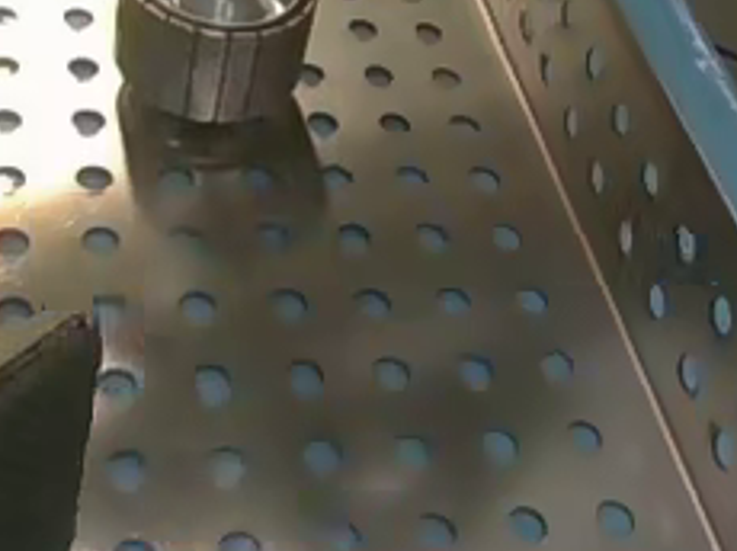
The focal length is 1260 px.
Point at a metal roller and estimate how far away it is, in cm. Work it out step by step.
Position in the image: (216, 1)
Edges: (120, 5), (306, 42)
Span in pixels = sqrt((306 - 120)^2 + (42 - 5)^2) = 190 px
Real span: about 3.4 cm
Depth = focal length * real span / span in pixels = 1260 * 3.4 / 190 = 22.5 cm
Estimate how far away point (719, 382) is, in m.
0.20
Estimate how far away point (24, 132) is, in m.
0.23
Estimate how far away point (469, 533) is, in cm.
18.9
